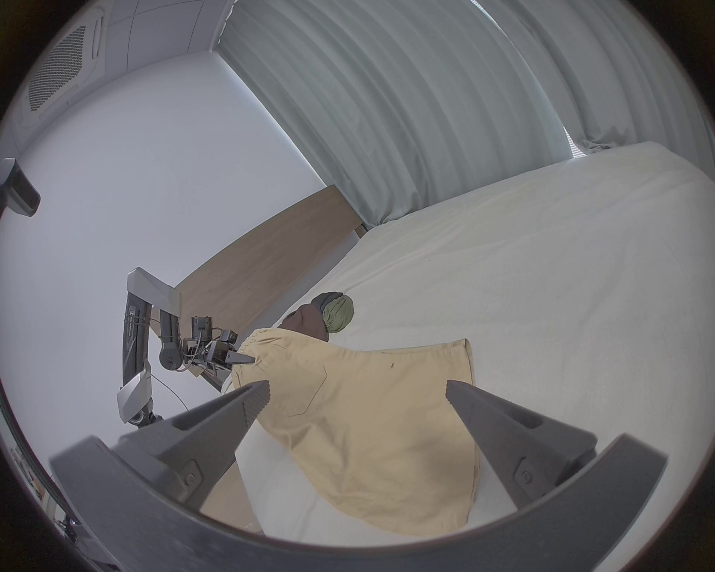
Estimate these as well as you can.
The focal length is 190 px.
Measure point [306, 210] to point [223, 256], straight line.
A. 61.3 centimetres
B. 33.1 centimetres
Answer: A
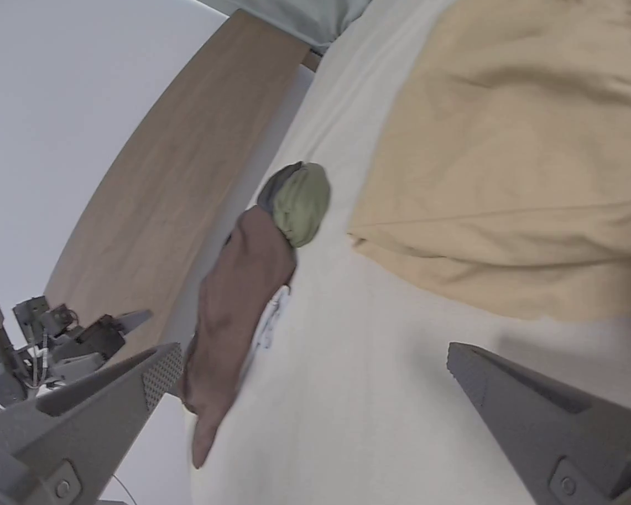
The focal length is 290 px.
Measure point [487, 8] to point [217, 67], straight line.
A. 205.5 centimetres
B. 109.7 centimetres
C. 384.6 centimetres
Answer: B
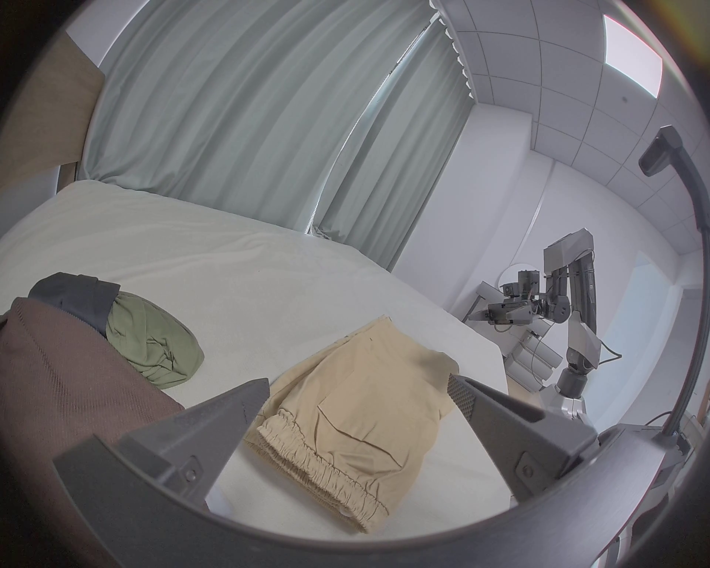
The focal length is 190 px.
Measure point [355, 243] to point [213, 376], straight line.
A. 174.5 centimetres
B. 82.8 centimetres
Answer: A
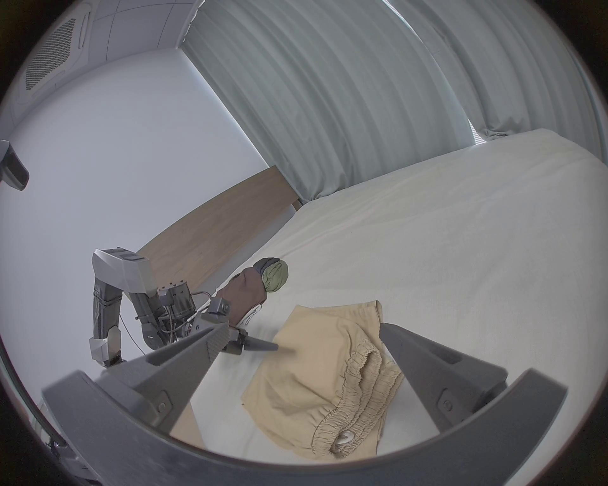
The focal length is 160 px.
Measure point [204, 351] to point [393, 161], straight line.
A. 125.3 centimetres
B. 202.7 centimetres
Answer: A
